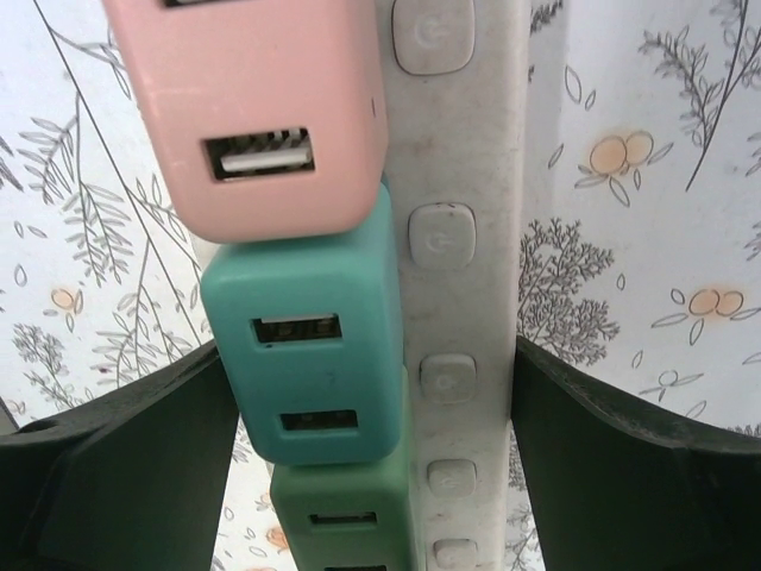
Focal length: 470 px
How far does the teal plug at <316, 344> sit from the gripper fingertips, in centimeters? Answer in a sentence. Answer: The distance separating the teal plug at <316, 344> from the fingertips is 7.3 centimetres.
Sideways move to line up with the strip at <458, 296>, please. (in centimeters) Answer in a sentence. Answer: The side offset from the fingertips to the strip at <458, 296> works out to 2.0 centimetres to the right.
What's the left-right separation from the fingertips to the pink plug at <274, 107>, in centimeters? Answer in a sentence. Answer: The off-center distance of the pink plug at <274, 107> from the gripper centerline is 1.2 centimetres to the left.
Depth of the pink plug at <274, 107> from the viewer, in centimeters? Answer in a sentence. Answer: The distance from the camera to the pink plug at <274, 107> is 5.9 centimetres.
Looking at this photo, what's the depth of the green plug at <345, 513>, in centimeters? Tell me briefly. Answer: The depth of the green plug at <345, 513> is 9.7 centimetres.
